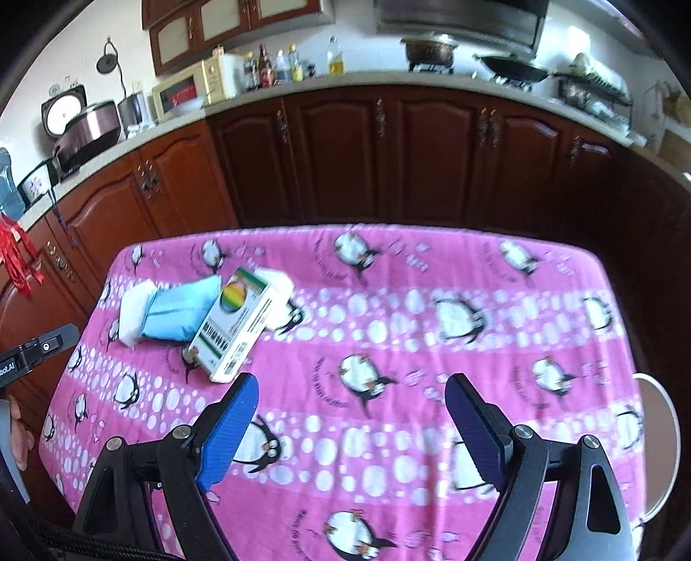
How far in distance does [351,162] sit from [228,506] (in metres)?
1.145

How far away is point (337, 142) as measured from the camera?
0.941m

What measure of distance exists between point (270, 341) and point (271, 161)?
41.87 inches

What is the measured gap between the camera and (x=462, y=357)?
0.236 metres

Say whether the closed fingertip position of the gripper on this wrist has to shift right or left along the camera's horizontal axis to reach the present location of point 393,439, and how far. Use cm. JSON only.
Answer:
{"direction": "right", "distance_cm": 3.5}

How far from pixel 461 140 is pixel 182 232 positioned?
1195 mm

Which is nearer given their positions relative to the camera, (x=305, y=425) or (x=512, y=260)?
(x=305, y=425)

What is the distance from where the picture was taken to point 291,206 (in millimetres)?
1205

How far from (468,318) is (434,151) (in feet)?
3.036

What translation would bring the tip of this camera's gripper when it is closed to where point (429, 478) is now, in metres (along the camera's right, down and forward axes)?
(0.061, 0.095, 0.037)

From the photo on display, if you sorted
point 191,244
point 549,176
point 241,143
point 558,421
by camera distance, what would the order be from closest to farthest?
point 558,421, point 191,244, point 549,176, point 241,143

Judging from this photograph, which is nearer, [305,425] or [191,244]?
[305,425]

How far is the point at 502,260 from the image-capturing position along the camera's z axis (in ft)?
0.870

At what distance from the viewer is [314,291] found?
0.992ft

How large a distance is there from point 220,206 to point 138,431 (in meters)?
1.210

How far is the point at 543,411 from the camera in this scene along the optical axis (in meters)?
0.182

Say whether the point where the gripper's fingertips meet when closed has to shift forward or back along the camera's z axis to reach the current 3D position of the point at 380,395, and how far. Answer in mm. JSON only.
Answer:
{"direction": "forward", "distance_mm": 93}

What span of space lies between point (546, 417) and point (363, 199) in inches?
43.90

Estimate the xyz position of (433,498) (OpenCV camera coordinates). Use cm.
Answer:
(6.4, 14.4, 15.5)

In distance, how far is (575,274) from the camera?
243mm

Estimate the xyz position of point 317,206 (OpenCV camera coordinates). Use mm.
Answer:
(-144, -472, 1187)

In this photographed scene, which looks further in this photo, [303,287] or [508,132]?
[508,132]

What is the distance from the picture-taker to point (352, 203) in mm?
1149

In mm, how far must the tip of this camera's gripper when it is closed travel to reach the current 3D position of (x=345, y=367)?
118

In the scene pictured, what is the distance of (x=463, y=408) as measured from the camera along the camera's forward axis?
3.57 inches

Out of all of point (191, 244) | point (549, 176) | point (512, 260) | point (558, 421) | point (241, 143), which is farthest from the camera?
point (241, 143)

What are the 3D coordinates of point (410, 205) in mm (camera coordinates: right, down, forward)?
(277, -449, 1104)
